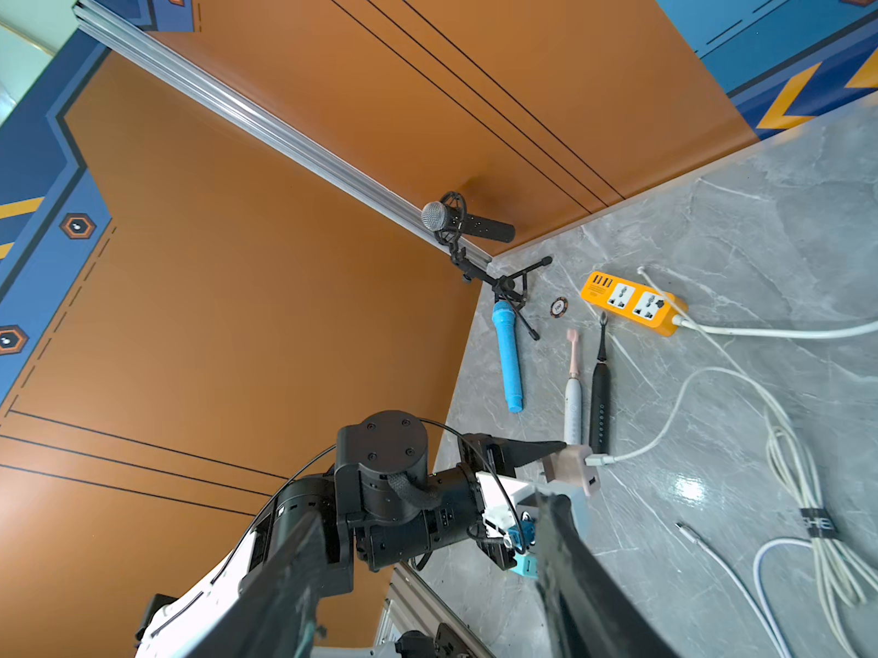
I need to line up with the pink charger at (572, 464). How far sideways, in metres? Round it.
0.13 to the right

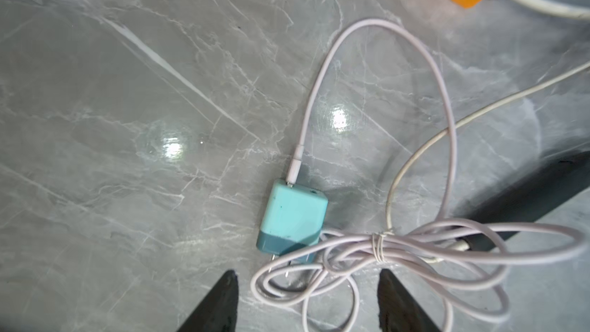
I need to line up with the teal charger plug at (292, 213). How far sideways, in metres? Round it.
0.01 to the left

